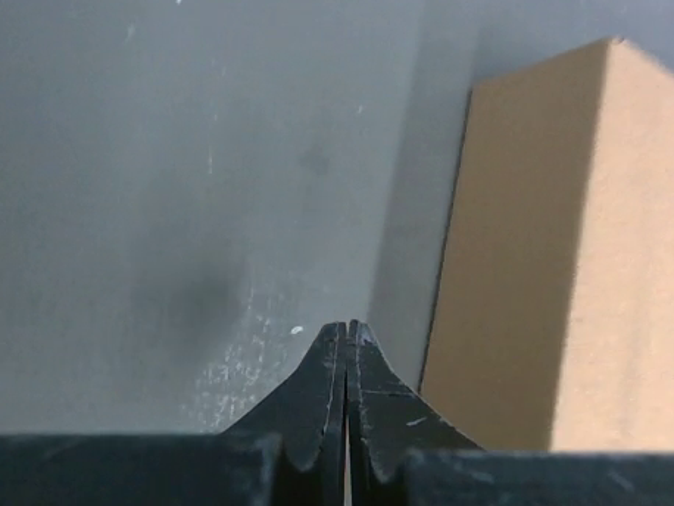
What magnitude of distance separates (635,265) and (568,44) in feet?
0.411

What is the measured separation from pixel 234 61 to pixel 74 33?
0.045 meters

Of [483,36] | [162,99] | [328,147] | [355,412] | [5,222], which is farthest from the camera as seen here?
[483,36]

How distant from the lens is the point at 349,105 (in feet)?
0.649

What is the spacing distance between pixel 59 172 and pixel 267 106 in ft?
0.211

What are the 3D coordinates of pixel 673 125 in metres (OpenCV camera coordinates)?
(0.112, -0.043, 0.190)

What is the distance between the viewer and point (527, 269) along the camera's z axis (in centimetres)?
18.2

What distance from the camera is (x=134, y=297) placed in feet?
0.529

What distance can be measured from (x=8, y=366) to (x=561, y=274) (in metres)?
0.155

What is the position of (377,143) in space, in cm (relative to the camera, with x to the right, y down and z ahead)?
(1.4, -3.9, 20.4)

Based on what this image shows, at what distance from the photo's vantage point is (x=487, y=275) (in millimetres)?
197

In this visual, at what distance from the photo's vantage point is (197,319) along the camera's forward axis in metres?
0.170

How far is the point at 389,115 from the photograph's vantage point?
207 mm

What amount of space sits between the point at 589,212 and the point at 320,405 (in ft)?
0.384

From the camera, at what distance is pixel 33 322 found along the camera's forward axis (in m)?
0.148

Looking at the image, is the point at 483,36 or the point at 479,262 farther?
the point at 483,36

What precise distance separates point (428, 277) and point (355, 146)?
0.057 m

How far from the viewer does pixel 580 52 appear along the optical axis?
0.602 feet

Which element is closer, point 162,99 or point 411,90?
point 162,99

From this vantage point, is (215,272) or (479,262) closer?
(215,272)

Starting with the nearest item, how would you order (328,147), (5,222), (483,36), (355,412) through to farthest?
(355,412), (5,222), (328,147), (483,36)

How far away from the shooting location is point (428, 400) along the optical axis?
20.9 cm

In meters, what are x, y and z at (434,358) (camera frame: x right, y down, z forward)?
(0.036, 0.039, 0.211)
